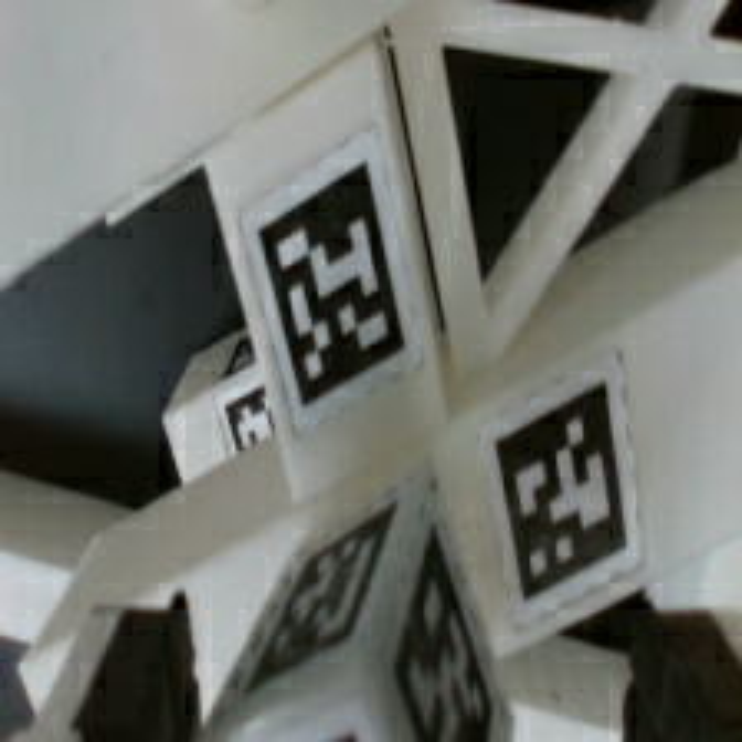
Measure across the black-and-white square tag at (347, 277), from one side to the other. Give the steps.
True size: about 2.5 cm
Edges: (262, 299), (400, 265)
Size in the image = sqrt((400 - 262)^2 + (299 - 265)^2) = 142 px
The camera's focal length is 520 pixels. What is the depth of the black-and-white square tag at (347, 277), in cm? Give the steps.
Depth = focal length * true size / size in the image = 520 * 2.5 / 142 = 9.2 cm
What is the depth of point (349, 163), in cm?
8.7
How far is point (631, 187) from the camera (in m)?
0.184
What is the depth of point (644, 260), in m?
0.104
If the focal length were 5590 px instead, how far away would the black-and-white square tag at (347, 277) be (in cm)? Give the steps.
Depth = focal length * true size / size in the image = 5590 * 2.5 / 142 = 98.4 cm
